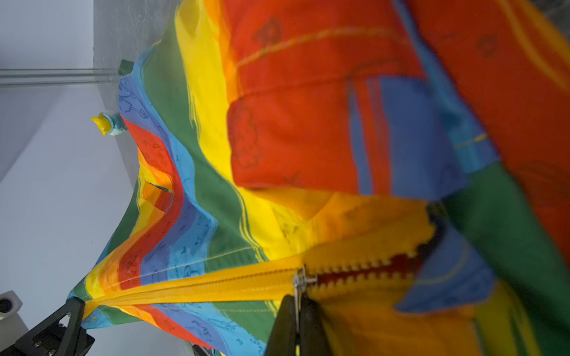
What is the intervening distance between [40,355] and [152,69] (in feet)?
1.321

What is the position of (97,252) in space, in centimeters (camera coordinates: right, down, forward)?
(-51.2, 19.0, 68.6)

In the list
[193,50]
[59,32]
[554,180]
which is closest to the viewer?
[554,180]

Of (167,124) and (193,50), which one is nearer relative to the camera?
(193,50)

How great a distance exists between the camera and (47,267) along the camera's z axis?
0.633m

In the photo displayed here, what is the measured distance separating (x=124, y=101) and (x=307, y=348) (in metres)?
0.249

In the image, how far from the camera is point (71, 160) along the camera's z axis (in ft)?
2.221

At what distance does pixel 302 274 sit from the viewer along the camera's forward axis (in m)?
0.085

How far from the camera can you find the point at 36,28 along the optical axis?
0.523m

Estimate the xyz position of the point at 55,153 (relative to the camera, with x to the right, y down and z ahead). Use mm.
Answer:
(-606, -61, 662)

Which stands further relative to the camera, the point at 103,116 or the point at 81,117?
the point at 81,117

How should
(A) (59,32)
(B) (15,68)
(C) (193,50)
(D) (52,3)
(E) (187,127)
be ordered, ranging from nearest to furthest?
(C) (193,50) → (E) (187,127) → (D) (52,3) → (A) (59,32) → (B) (15,68)

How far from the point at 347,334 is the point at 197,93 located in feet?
0.383

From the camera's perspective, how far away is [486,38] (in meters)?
0.056

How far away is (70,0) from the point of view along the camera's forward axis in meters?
0.478

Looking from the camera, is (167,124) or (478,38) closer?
(478,38)

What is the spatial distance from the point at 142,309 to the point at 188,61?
236 millimetres

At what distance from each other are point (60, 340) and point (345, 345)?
44.6 centimetres

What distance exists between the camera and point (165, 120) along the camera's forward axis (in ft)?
0.530

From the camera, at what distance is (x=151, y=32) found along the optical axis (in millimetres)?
278

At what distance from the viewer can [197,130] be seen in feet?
0.443

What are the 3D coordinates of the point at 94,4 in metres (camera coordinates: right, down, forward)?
(-0.359, -0.308, 0.461)

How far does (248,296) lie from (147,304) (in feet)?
0.506
